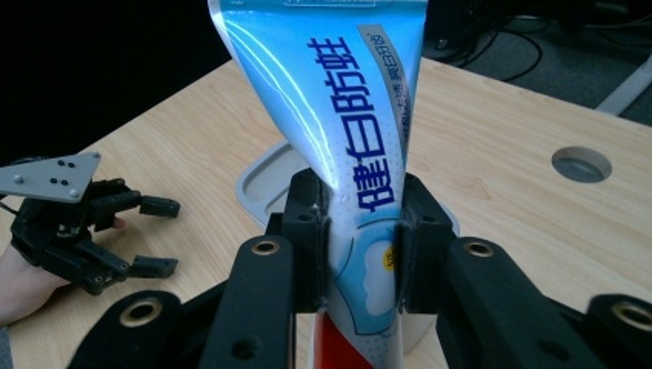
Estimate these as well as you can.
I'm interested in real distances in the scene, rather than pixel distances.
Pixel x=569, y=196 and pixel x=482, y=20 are 155.0 cm apart.
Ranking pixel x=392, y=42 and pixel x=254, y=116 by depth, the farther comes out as pixel x=254, y=116.
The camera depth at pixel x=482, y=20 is 155.1 cm.
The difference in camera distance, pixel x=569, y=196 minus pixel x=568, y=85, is -101.2 cm.
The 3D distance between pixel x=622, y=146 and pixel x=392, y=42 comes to 36.8 cm.
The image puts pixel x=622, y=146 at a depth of 33.2 cm.
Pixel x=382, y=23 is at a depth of 9.2 cm.
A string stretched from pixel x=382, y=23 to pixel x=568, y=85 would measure 159.2 cm.
